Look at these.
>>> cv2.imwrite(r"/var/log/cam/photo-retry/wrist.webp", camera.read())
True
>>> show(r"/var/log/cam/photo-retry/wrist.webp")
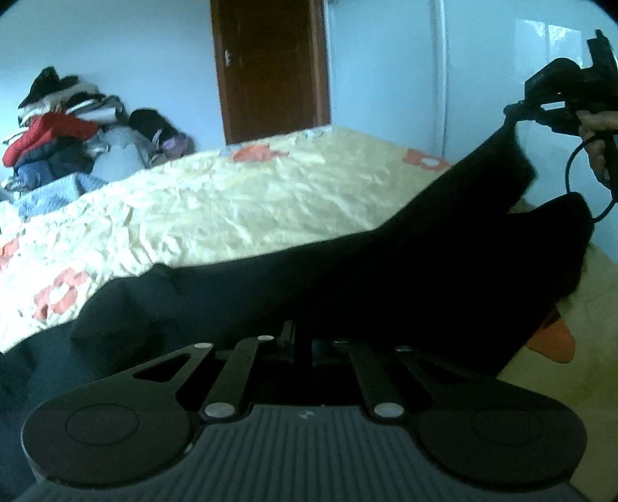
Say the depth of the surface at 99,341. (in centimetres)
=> Around 16.1 cm
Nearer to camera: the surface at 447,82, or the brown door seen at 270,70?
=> The surface at 447,82
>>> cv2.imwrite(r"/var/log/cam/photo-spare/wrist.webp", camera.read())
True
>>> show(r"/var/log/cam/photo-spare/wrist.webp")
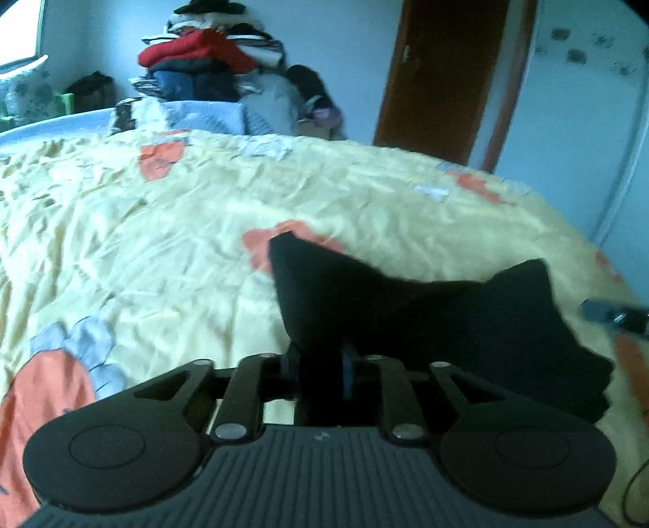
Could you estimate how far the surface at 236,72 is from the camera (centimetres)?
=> Around 144.4 cm
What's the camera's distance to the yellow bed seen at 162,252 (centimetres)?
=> Around 24.4 cm
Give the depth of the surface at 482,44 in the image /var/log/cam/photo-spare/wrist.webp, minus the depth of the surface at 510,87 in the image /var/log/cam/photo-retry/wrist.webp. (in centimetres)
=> 116.7 cm
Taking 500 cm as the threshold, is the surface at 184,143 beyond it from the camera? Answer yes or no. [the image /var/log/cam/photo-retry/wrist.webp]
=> No
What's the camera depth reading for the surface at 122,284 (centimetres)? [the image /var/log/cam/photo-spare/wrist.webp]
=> Around 20.7 cm
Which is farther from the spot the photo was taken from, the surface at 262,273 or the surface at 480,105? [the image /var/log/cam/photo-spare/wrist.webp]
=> The surface at 480,105
